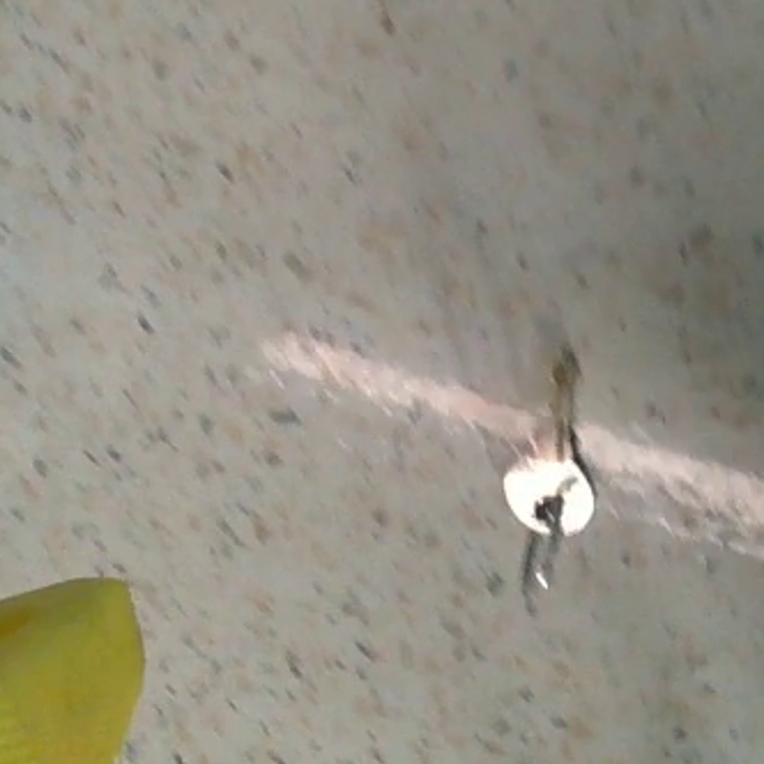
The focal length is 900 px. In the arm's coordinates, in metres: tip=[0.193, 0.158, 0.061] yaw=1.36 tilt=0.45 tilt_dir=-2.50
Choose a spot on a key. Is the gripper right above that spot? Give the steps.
Key: at (553, 475)
Where the gripper would land: (623, 450)
Error right in the image ≈ -0.011 m
Error up in the image ≈ -0.004 m
Image right, in the arm's axes = (cos(yaw), sin(yaw)) = (cos(1.36), sin(1.36)) = (0.209, 0.978)
Image up, in the arm's axes = (-sin(yaw), cos(yaw)) = (-0.978, 0.209)
Move = error right × image right + error up × image up = -0.011 × (0.209, 0.978) + (-0.004) × (-0.978, 0.209) = (0.002, -0.012) m
Goal = tip + move = (0.193, 0.158) + (0.002, -0.012) = (0.195, 0.146) m
Distance to move = √(0.002² + (-0.012)²) = 0.012 m
Lined up (within 0.02 m)? 0.012 < 0.02, so yes
